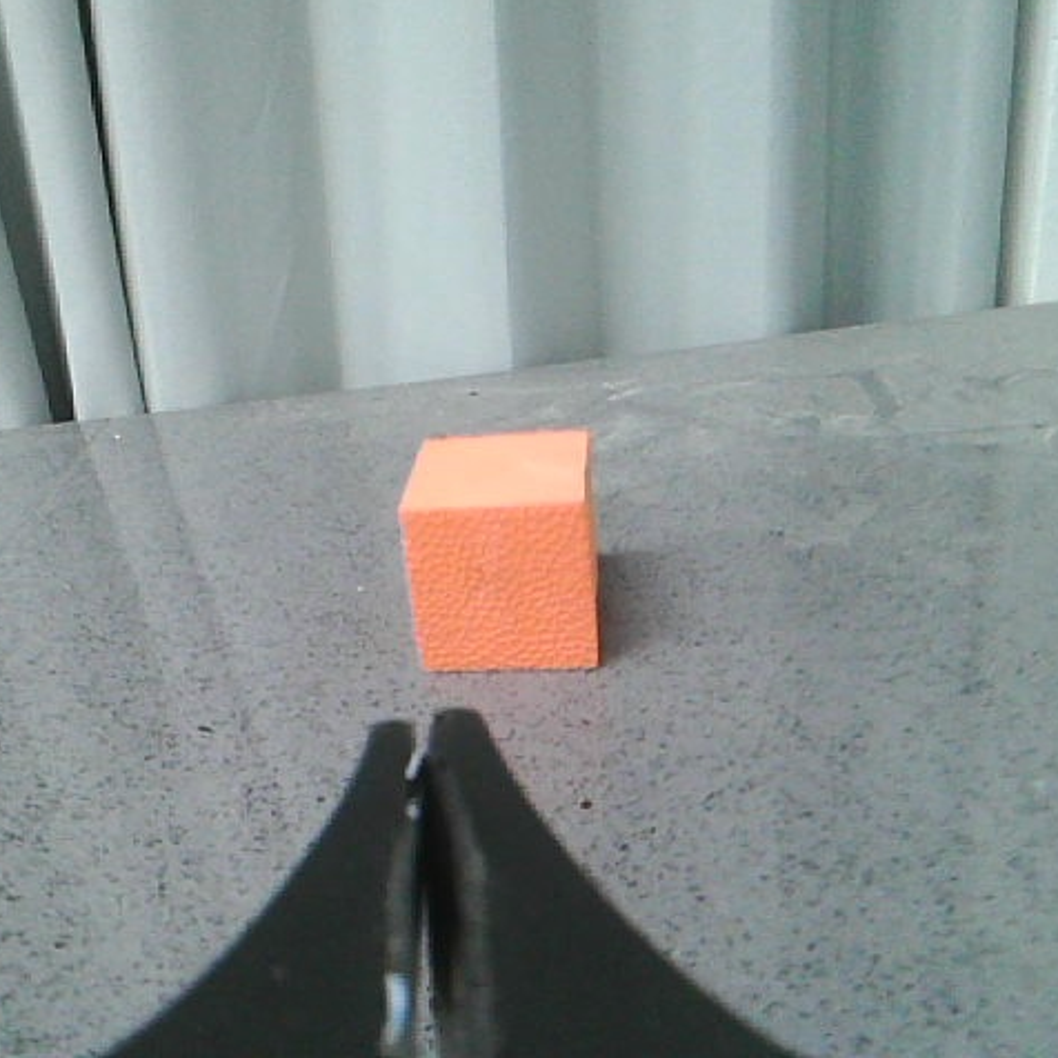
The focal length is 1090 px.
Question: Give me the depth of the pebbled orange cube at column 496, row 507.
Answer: 336 millimetres.

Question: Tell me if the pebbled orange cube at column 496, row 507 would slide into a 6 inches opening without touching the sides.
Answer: Yes.

